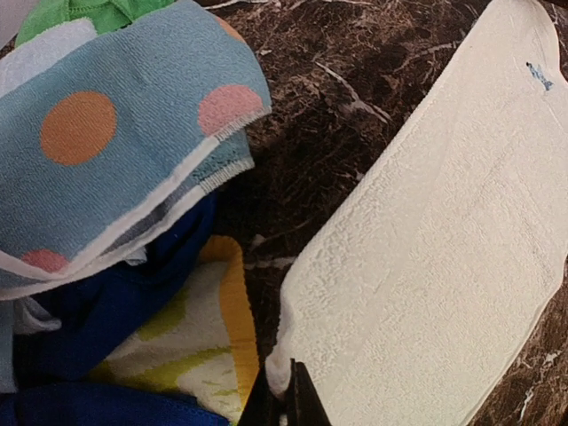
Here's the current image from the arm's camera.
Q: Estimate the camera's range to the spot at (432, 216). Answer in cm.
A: around 19.4 cm
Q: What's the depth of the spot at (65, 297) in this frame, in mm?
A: around 143 mm
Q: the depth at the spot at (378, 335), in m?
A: around 0.173 m
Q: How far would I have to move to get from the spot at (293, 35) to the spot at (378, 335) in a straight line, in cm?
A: around 22.9 cm
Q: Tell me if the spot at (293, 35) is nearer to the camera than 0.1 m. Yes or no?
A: no
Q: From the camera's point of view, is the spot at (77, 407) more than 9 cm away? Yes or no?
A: yes
